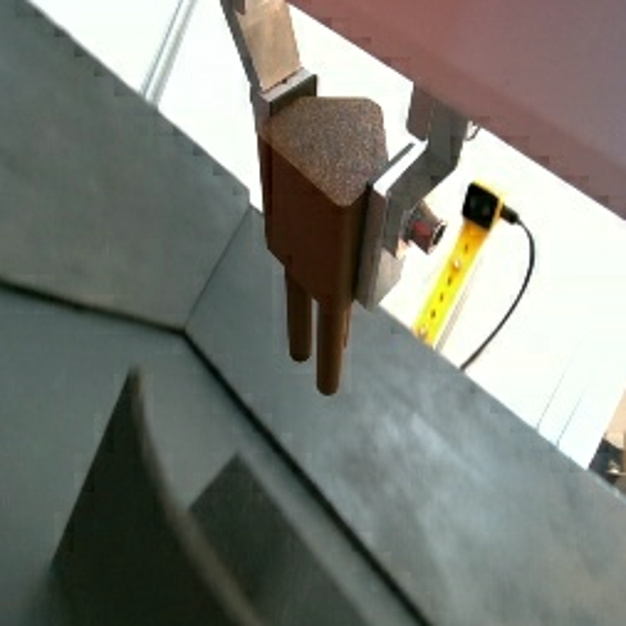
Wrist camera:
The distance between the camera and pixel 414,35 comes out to 2.9 inches.
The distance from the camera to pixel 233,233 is 22.2 inches.
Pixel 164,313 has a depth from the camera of 17.0 inches.
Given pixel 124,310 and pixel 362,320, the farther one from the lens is pixel 362,320.
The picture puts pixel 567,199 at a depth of 20.3 inches.
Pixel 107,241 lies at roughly 15.0 inches from the camera.
